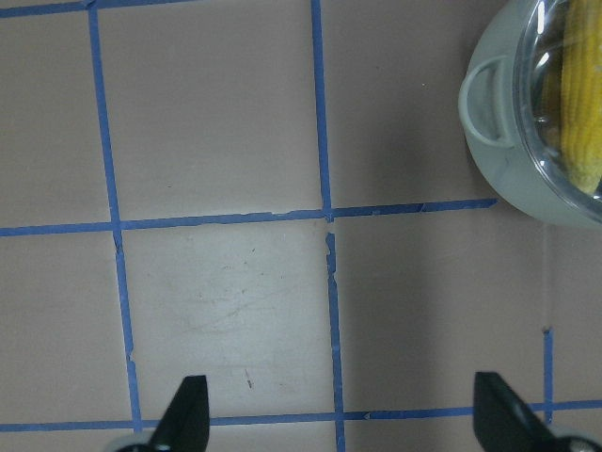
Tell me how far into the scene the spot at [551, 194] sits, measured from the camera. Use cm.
34.6 cm

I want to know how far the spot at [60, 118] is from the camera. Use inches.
18.8 in

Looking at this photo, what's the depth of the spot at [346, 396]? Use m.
0.504 m

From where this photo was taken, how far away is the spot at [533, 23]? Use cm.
33.0 cm

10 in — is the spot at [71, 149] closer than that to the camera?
Nope

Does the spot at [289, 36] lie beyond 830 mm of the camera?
Nope

